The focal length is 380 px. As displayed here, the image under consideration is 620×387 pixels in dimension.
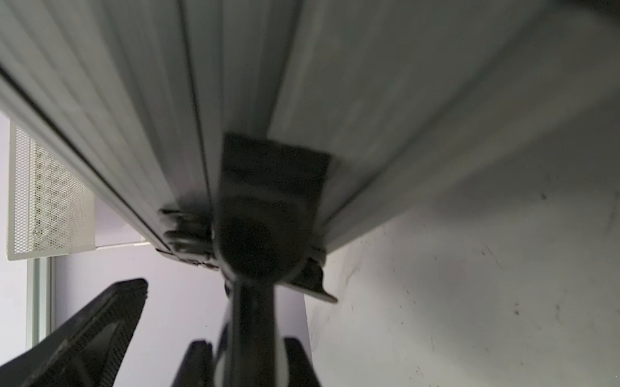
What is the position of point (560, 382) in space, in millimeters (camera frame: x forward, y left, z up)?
(155, -82, -58)

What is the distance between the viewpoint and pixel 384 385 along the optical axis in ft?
1.026

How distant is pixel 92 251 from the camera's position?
1.858 ft

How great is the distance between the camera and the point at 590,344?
14.1 centimetres

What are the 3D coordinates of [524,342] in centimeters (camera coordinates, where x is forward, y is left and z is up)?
(16.8, -7.8, -5.0)

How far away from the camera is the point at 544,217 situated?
0.489 feet

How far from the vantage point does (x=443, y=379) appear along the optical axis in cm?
22.9

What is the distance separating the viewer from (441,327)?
22.5 centimetres

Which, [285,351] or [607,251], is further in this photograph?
[607,251]

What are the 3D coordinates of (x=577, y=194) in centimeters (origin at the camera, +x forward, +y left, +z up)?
(13.6, -8.1, 0.1)

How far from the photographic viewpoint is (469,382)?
0.206 m

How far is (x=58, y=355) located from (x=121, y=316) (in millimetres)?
25

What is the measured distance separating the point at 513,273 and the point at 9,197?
22.11 inches

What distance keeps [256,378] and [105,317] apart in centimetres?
10.2

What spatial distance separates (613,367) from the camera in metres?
0.135

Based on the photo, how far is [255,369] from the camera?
7.1 cm

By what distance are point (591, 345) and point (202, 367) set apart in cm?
12.3

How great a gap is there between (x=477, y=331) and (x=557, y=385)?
0.041 metres
